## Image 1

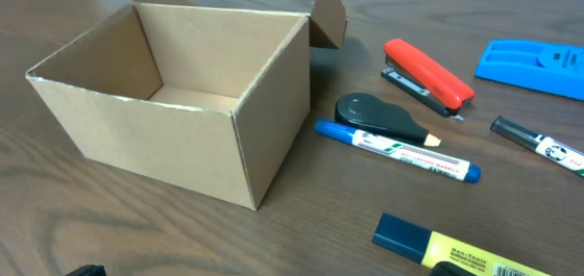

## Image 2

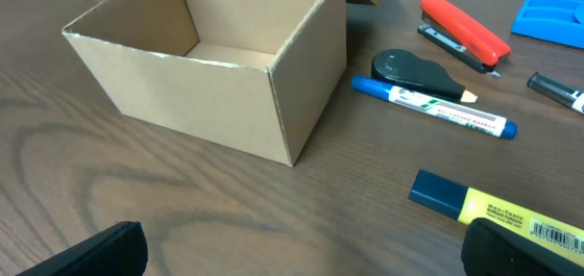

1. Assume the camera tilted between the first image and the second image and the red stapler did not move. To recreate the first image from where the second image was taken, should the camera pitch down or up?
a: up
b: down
a: up
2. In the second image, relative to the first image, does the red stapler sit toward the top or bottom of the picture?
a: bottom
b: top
b: top
